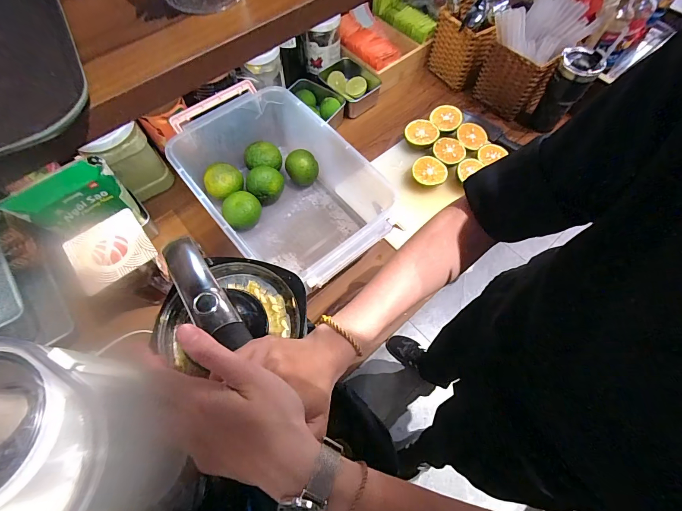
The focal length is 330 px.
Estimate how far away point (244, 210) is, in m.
0.61
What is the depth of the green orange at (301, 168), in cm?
68.2
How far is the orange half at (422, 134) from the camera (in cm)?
73.5
